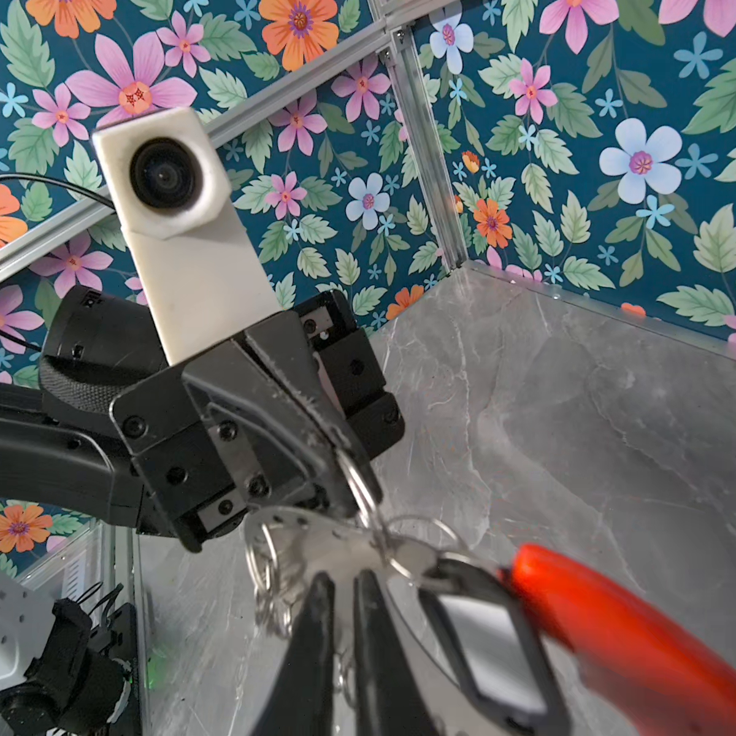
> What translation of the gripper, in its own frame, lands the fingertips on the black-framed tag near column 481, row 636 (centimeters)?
The fingertips need to go 3.1 centimetres right, 0.4 centimetres down and 0.8 centimetres back.
